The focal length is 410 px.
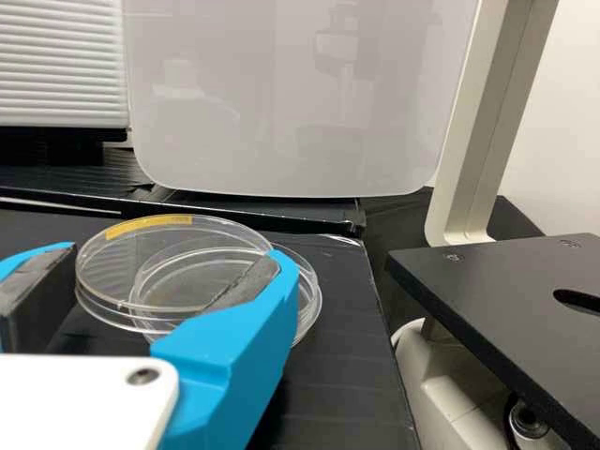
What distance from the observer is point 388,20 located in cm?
32.2

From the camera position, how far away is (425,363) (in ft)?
0.894

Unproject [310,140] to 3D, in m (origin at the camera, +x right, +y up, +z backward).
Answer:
(0.009, 0.073, -0.355)

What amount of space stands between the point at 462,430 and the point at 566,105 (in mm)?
816

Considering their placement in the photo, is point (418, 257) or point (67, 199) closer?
point (418, 257)

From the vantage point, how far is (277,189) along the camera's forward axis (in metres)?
0.372

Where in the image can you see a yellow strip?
(147, 223)

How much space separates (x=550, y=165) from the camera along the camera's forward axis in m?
0.870

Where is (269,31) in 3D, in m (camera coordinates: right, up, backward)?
(-0.024, 0.146, -0.312)

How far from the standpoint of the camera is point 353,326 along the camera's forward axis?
0.209 metres

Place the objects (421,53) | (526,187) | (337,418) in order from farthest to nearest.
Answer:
(526,187) > (421,53) > (337,418)

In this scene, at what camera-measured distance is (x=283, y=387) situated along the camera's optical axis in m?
0.168

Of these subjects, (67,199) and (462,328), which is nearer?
(462,328)

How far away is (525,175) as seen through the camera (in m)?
0.935

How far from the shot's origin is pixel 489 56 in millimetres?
252

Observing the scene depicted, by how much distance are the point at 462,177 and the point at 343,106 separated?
0.119m

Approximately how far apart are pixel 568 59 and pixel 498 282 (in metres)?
0.813

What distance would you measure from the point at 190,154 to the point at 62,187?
124 millimetres
